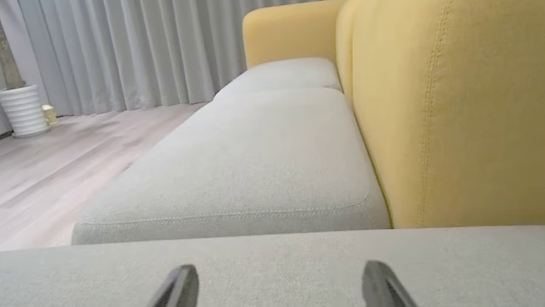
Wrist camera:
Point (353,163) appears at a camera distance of 0.810 metres.
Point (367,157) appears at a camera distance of 0.879 metres.
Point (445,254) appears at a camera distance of 0.403 metres.
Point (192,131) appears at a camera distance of 1.134 metres.
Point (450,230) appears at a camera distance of 0.478 metres.
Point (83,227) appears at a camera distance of 0.701 metres.
